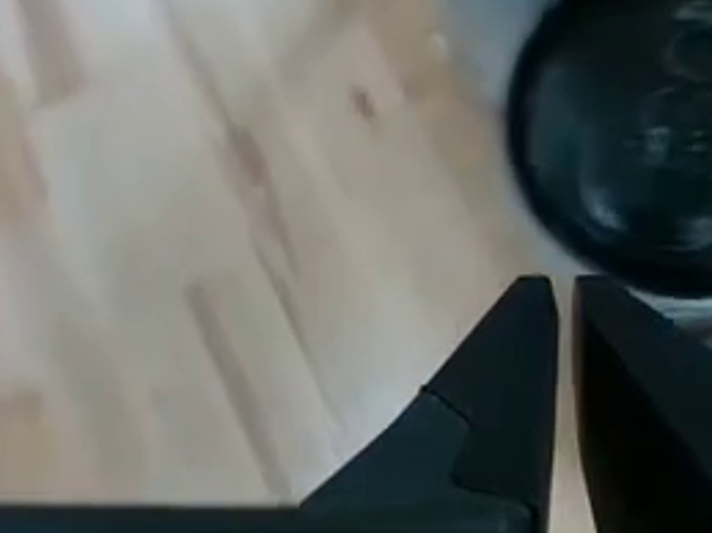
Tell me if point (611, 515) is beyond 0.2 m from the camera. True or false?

False.

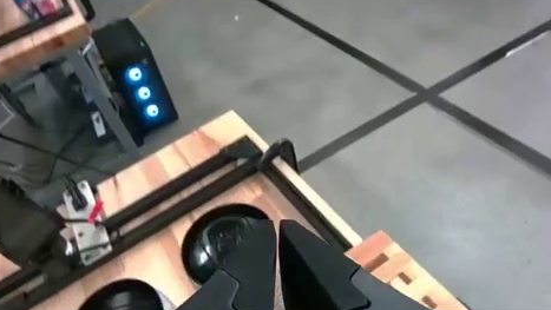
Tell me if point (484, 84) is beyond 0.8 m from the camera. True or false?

True.

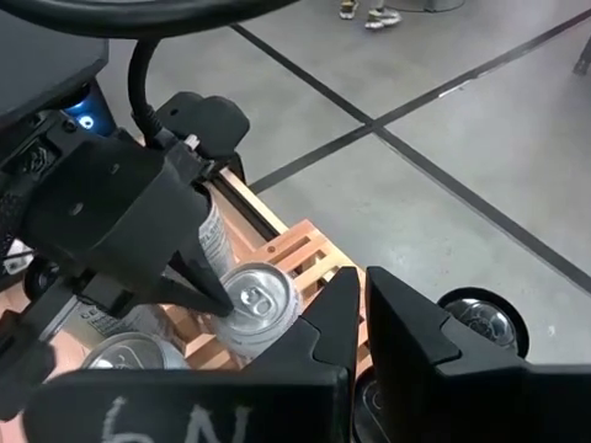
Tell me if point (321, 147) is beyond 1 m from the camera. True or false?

True.

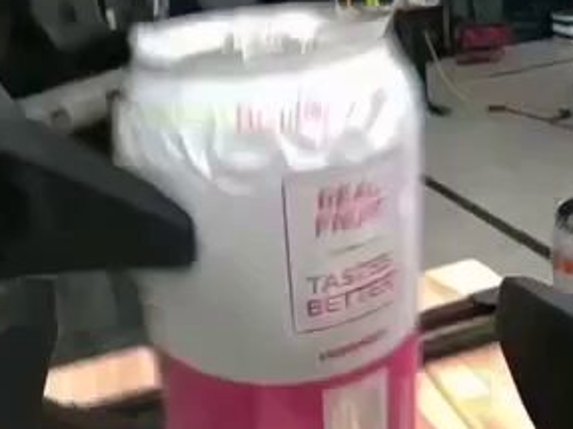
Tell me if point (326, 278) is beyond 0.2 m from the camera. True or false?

False.

